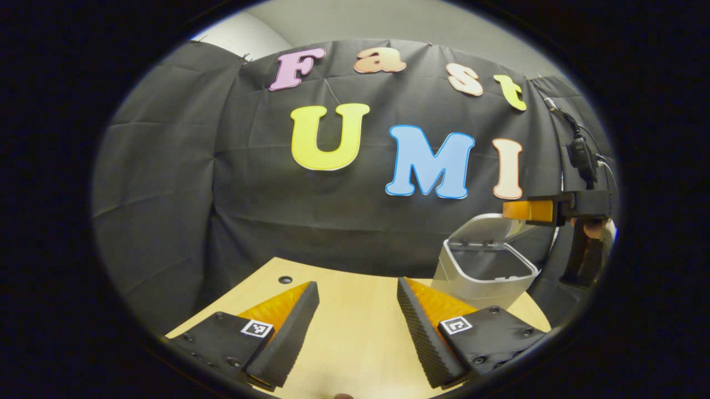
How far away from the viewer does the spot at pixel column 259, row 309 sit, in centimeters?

Around 8.3 cm.

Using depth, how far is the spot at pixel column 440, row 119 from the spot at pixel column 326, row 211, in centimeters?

Around 67.5 cm.

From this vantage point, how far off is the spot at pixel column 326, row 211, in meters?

Around 0.737 m.

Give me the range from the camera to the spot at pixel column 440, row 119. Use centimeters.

Around 62.3 cm.

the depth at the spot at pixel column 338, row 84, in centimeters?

Around 64.7 cm.

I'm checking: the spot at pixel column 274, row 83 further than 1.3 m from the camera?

No.

